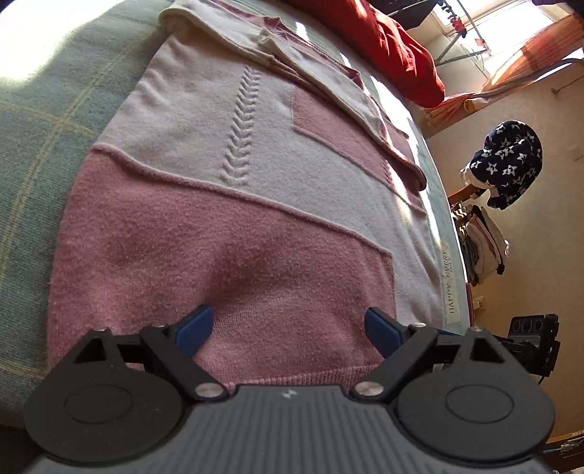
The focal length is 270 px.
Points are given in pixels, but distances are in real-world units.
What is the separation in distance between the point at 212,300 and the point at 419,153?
24.78 inches

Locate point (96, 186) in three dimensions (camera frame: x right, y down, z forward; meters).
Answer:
(-0.106, -0.033, 0.120)

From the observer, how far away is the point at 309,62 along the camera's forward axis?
32.8 centimetres

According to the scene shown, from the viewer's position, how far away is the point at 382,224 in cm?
30.3

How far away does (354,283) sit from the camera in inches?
9.04

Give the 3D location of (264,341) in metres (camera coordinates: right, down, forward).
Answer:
(-0.016, 0.060, 0.164)

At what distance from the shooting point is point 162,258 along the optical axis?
5.44 inches

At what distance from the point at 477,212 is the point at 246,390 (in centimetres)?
130.2

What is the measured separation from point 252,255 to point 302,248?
46 mm

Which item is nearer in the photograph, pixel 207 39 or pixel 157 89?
pixel 157 89

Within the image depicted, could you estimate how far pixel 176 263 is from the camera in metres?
0.142

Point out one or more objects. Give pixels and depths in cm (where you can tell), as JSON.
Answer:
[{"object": "green plaid bedspread", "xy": [33, 146]}, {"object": "star-print garment", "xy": [507, 164], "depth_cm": 77.4}]

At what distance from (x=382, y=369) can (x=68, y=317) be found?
0.438 feet

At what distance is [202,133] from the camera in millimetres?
184

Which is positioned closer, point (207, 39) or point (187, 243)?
point (187, 243)

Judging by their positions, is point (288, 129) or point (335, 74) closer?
point (288, 129)

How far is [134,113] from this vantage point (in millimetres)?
146

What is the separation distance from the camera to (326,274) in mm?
214
